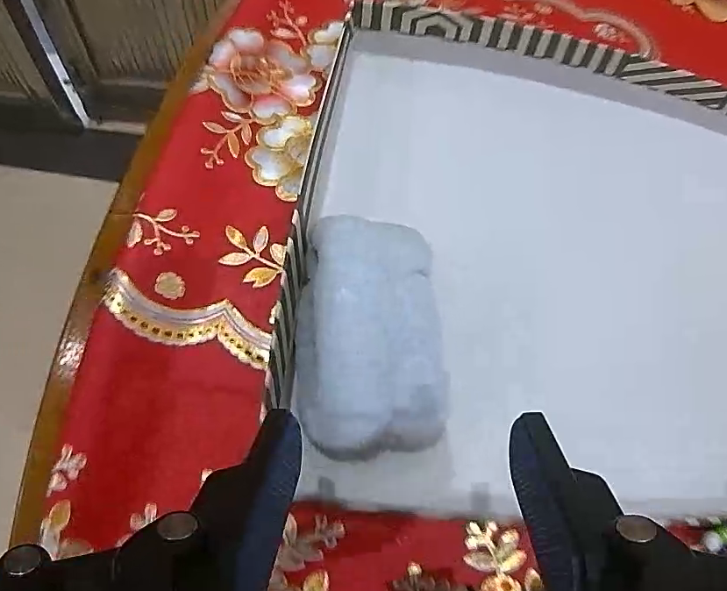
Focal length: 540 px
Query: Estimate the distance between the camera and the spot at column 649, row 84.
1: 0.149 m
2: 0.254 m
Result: 2
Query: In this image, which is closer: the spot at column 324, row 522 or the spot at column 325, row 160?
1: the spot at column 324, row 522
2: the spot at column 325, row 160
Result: 1
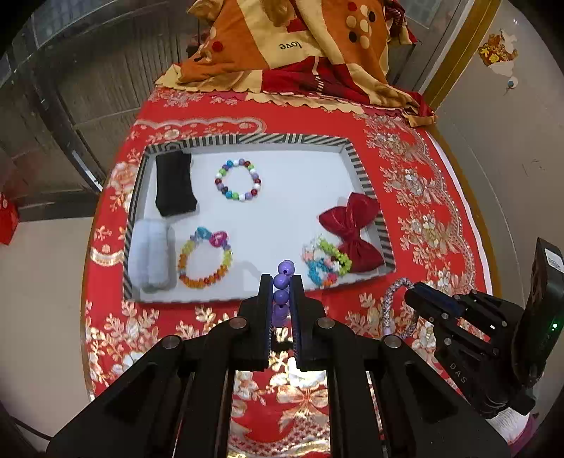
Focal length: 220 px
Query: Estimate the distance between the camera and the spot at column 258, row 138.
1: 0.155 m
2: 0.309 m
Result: 2
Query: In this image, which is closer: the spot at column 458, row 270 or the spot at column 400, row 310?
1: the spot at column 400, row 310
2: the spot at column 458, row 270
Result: 1
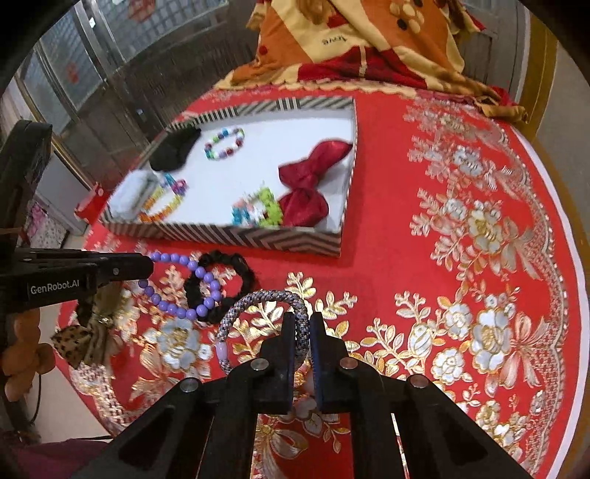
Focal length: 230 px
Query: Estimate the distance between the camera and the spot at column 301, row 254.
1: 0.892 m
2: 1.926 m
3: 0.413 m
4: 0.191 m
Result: 4
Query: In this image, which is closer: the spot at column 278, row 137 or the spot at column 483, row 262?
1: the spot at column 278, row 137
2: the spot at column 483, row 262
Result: 2
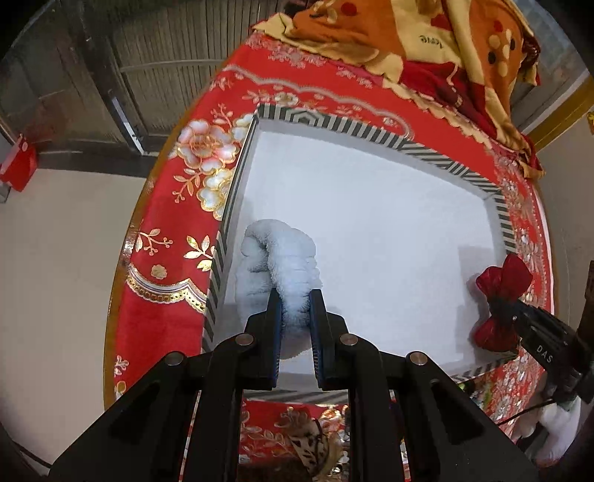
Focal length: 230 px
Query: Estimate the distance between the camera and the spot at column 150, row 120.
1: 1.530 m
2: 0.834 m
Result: 2
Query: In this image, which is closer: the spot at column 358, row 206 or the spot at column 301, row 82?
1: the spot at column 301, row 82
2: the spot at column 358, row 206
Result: 2
